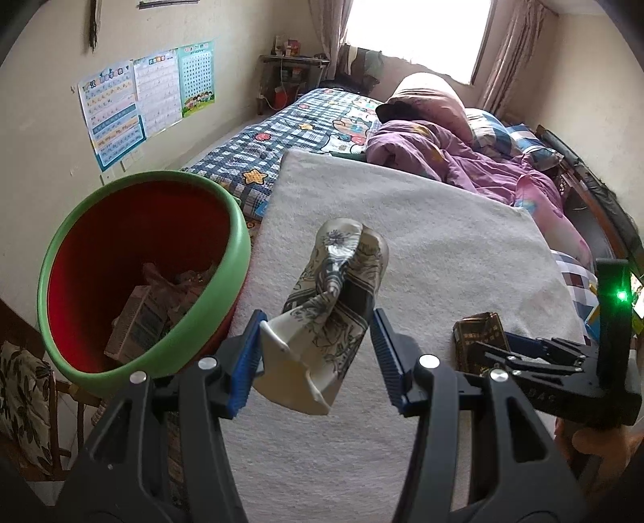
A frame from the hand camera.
How far does the point at (343, 178) lie from the point of view of this shot?
[A] 543 millimetres
[B] 209 millimetres
[C] 336 millimetres
=> C
Report the depth value at the point at (292, 412).
[A] 149 millimetres
[B] 987 millimetres
[C] 280 millimetres
[D] 526 millimetres
=> A
Is the distance from the camera to the point at (217, 79) smaller than the distance from the camera to the point at (238, 129)?
[A] Yes
[B] No
=> A
Which lies at a shorter distance from the camera: the point at (114, 324) or the point at (276, 84)?
[A] the point at (114, 324)
[B] the point at (276, 84)
=> A
Estimate how far from the lens the point at (228, 204) is.
[A] 99 millimetres
[B] 199 millimetres
[C] 397 millimetres
=> B
What's the as-the-crow-flies distance from the point at (114, 324) to the point at (343, 178)?
[A] 365 millimetres
[B] 231 millimetres
=> A
distance the point at (276, 84) and the point at (228, 204)
[A] 1776 millimetres
[B] 1131 millimetres
[C] 2789 millimetres
[D] 4380 millimetres
=> C
